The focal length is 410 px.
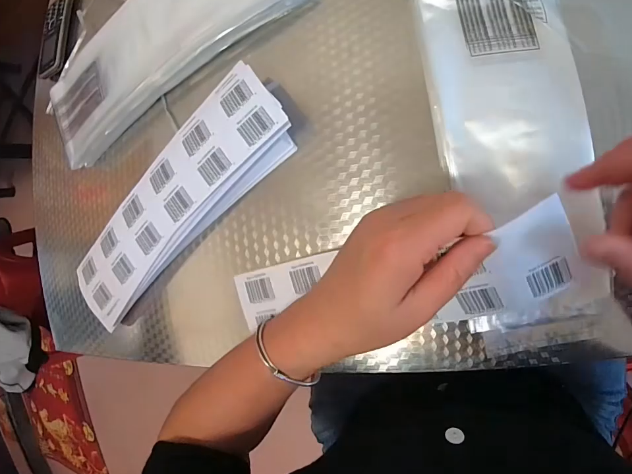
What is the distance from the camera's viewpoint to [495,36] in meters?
0.247

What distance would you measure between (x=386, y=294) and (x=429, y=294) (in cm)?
2.4

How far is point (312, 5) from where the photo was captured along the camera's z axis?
12.00 inches

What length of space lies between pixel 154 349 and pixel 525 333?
1782 millimetres

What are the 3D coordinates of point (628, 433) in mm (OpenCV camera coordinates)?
(469, 301, 429)

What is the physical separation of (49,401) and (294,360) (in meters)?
1.658

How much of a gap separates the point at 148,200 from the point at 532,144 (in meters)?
0.303

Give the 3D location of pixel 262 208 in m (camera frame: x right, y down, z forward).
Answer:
(-0.147, -0.078, 1.095)

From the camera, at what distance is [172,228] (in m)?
0.322

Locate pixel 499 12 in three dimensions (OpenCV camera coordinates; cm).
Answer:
(12.6, -16.8, 24.2)

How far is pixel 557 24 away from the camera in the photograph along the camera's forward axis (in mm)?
226

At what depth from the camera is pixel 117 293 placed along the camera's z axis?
1.152 ft

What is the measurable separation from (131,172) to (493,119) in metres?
0.331

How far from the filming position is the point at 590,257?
0.535 ft

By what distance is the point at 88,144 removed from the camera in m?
0.351

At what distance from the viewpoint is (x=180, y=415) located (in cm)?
29.0

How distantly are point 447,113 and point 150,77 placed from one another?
0.821ft

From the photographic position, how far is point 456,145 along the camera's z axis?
0.263 meters
